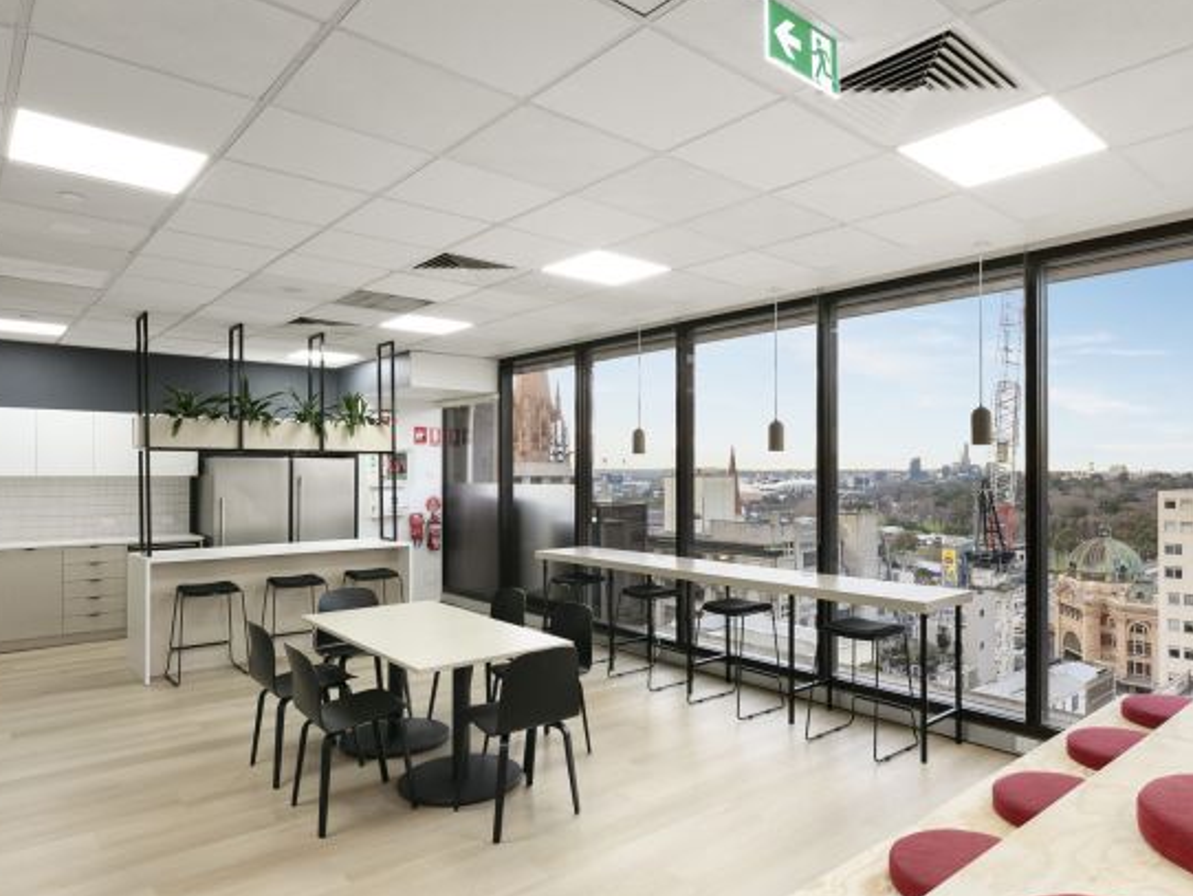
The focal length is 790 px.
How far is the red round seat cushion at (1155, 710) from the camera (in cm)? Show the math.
Endpoints: (1121, 700), (1185, 706)
Actual size: about 21.2 cm
Size in the image = sqrt((1185 - 1121)^2 + (706 - 700)^2) = 64 px
Depth = focal length * actual size / size in the image = 790 * 21.2 / 64 = 261.7 cm
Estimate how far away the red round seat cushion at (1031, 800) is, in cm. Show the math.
Endpoints: (1004, 821), (1070, 774)
Actual size: about 20.8 cm
Size in the image = sqrt((1070 - 1004)^2 + (821 - 774)^2) = 81 px
Depth = focal length * actual size / size in the image = 790 * 20.8 / 81 = 202.9 cm
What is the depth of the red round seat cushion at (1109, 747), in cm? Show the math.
Endpoints: (1065, 736), (1144, 736)
Actual size: about 23.2 cm
Size in the image = 1144 - 1065 = 79 px
Depth = focal length * actual size / size in the image = 790 * 23.2 / 79 = 232.0 cm
